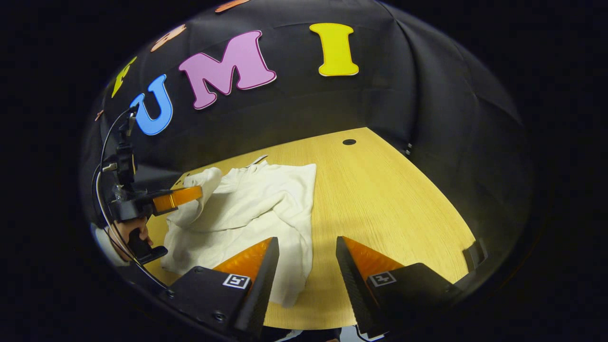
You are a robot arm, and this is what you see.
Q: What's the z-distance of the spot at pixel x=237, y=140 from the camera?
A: Around 0.645 meters.
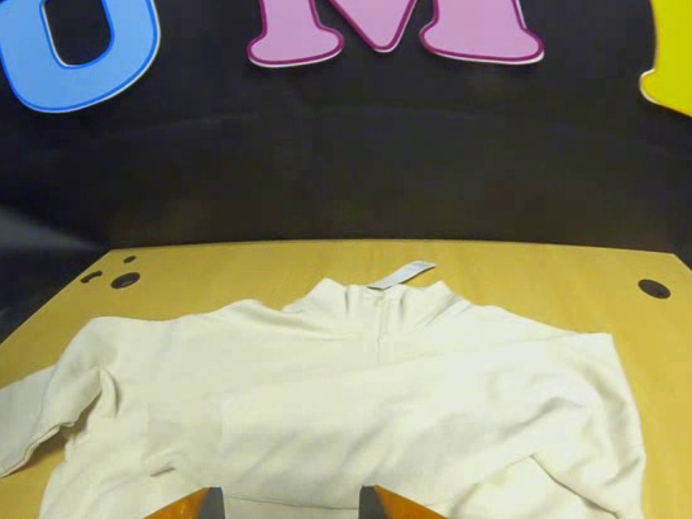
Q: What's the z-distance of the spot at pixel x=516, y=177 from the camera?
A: Around 0.562 meters.
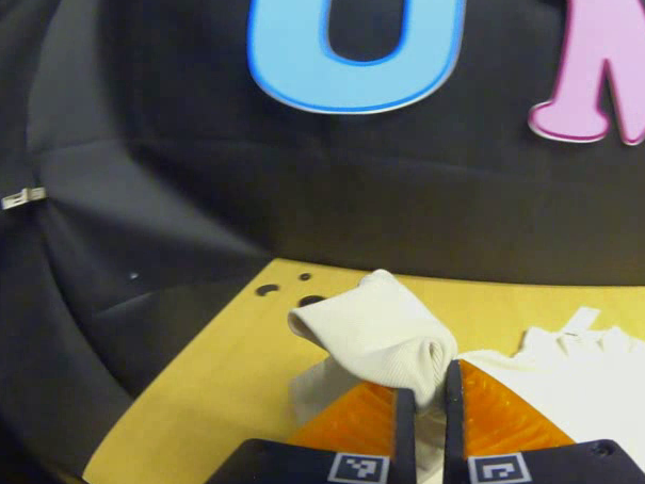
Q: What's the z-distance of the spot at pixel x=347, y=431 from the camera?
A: Around 0.090 meters.
